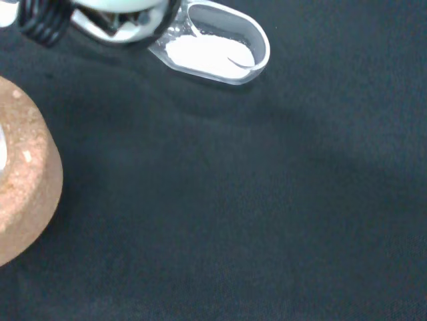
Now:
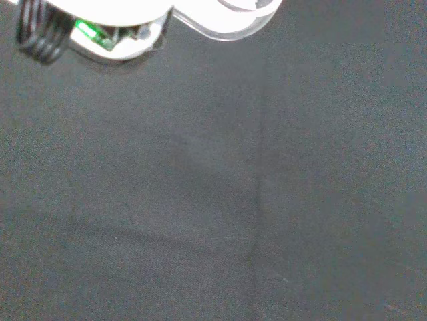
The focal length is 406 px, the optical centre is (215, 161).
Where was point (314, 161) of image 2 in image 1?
out of view
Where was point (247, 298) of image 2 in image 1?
out of view
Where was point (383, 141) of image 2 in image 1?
out of view
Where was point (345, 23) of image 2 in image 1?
out of view
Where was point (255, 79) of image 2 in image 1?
out of view
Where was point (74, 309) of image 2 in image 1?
out of view
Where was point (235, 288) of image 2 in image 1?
out of view
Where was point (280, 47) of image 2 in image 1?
out of view
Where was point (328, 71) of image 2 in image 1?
out of view
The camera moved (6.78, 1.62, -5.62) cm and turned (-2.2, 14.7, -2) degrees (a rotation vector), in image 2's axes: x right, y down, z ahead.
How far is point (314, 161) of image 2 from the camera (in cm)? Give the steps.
Same point in image 1: out of view, so can't triangulate
Depth ≈ 32.3 cm
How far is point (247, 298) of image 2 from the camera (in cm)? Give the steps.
Same point in image 1: out of view, so can't triangulate
Depth ≈ 26.1 cm
